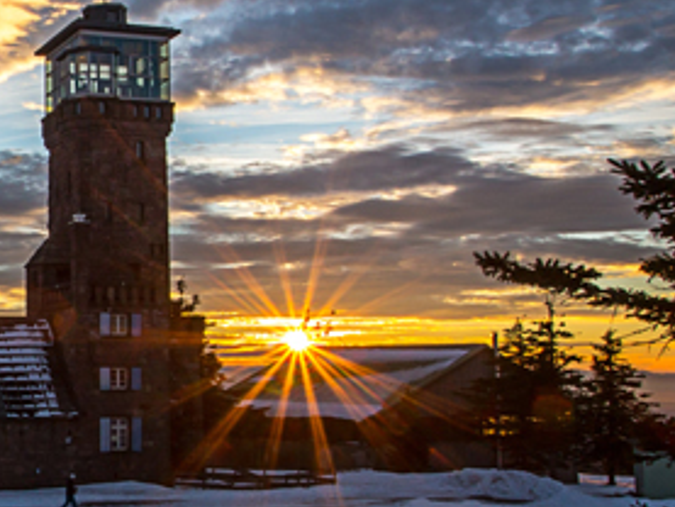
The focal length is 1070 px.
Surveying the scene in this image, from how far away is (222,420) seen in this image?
60.3 m

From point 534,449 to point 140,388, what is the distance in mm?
20195

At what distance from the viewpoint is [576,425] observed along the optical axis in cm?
5301

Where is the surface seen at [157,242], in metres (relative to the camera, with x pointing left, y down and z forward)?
(8.83, -0.48, 52.05)

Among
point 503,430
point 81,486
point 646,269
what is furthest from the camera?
point 503,430

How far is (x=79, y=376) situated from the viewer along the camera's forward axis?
49331 mm

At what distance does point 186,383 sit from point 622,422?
20688 mm

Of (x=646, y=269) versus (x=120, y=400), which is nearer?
(x=646, y=269)

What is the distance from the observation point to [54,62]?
174 ft

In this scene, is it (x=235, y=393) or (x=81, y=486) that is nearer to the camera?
(x=81, y=486)

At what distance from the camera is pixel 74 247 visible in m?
49.9

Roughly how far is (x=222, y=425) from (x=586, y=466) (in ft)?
63.4

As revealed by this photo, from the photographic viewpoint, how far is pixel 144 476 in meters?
50.7

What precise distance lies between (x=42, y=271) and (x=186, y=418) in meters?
10.6

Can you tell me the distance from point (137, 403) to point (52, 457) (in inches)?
189

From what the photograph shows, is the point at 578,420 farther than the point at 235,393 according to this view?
No

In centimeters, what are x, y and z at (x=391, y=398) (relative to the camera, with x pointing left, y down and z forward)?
(-259, 783, 6143)

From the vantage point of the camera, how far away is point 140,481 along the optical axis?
50444 mm

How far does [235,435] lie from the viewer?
60.6 metres

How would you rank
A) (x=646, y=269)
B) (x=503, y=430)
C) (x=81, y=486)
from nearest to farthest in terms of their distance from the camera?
(x=646, y=269) < (x=81, y=486) < (x=503, y=430)

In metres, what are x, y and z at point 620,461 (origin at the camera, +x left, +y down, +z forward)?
(-12.49, 9.41, 54.31)

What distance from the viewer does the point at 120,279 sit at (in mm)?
50394

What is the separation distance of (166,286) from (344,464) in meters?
15.0
